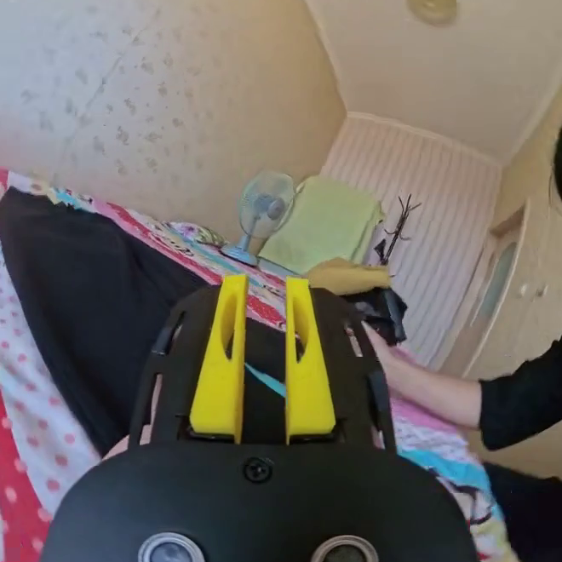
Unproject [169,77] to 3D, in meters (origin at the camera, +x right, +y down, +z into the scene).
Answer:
(-0.610, -1.157, 0.978)

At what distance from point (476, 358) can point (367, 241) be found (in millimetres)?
1528

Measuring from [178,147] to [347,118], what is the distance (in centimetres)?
263.8

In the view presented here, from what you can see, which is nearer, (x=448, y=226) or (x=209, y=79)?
(x=209, y=79)

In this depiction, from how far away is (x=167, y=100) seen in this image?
41.53 inches

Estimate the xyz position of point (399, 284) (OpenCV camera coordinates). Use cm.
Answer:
(132.0, 4.0, 250.4)

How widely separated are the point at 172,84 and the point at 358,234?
2.07 meters

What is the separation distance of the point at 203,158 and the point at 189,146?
5.95 inches

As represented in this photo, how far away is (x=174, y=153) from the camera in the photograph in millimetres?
1284

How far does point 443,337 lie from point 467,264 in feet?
2.83

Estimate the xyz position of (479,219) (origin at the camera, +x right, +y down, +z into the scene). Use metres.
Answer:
(2.325, -0.718, 2.209)

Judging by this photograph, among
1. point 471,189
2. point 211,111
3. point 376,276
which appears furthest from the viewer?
point 471,189

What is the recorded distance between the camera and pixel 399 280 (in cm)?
251.0

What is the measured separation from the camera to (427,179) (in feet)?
8.10

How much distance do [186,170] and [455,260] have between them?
277.5cm

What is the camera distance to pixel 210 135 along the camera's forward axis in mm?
1429

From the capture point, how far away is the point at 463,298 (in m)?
2.24

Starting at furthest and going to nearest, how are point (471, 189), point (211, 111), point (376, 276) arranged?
1. point (471, 189)
2. point (211, 111)
3. point (376, 276)

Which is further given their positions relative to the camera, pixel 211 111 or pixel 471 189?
pixel 471 189

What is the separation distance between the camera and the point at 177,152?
1.30 metres

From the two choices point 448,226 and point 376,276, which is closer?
point 376,276

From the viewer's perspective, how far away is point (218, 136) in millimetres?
1483

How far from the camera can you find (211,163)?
5.086 feet
